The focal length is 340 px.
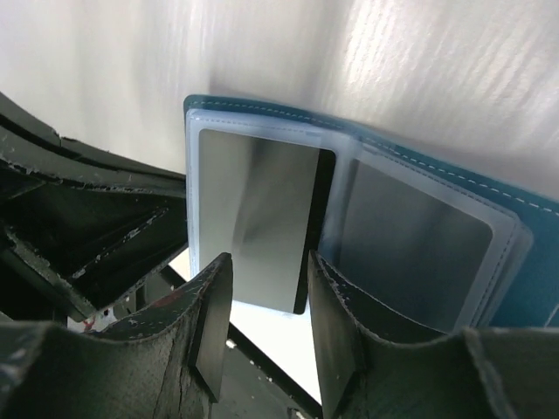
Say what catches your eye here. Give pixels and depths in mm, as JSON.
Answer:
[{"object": "silver card", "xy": [257, 218], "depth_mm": 148}]

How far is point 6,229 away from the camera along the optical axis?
115mm

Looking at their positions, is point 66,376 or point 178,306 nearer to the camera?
point 66,376

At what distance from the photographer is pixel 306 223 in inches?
5.61

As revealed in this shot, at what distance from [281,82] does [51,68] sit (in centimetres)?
22.6

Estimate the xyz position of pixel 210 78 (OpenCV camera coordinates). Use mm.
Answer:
(-34, -65, 165)

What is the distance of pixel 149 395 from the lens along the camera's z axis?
2.21 inches

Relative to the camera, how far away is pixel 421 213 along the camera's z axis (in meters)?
0.11

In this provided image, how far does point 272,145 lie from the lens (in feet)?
0.43

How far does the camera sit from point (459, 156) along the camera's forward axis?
0.359 feet

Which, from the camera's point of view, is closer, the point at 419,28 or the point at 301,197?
the point at 419,28

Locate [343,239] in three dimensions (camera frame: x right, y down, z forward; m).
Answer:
(0.026, 0.011, 0.139)

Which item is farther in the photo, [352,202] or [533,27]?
[352,202]

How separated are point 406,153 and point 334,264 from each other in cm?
5.5

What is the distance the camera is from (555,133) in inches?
3.64

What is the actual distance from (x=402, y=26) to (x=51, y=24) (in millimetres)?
254

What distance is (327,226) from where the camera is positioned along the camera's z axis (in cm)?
14.0

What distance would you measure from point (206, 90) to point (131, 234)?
0.258 ft
